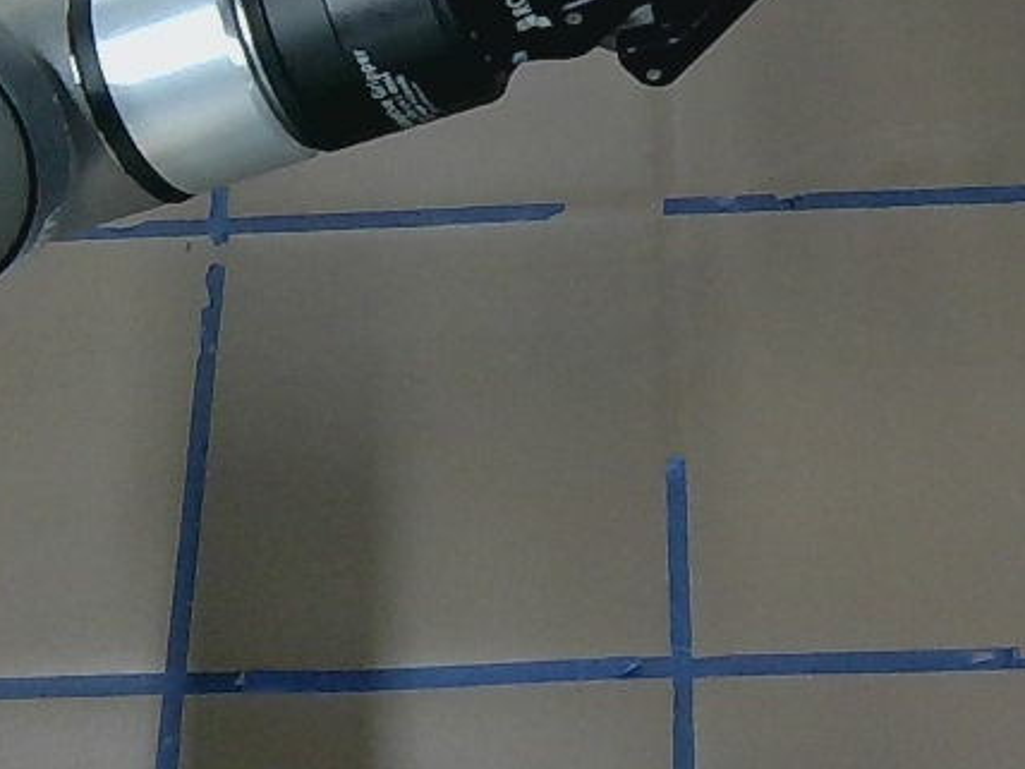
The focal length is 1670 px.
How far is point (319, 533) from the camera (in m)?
0.824
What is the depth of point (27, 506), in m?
0.834
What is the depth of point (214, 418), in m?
0.846
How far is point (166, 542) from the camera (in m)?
0.826
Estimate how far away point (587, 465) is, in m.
0.828
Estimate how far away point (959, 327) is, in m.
0.845
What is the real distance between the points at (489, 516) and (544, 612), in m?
0.056
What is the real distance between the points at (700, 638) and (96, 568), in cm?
29.8
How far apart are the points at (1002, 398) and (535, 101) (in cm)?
29.3
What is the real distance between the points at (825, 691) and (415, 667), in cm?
19.3
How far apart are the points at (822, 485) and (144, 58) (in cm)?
45.1
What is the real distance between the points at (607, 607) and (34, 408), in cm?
31.4
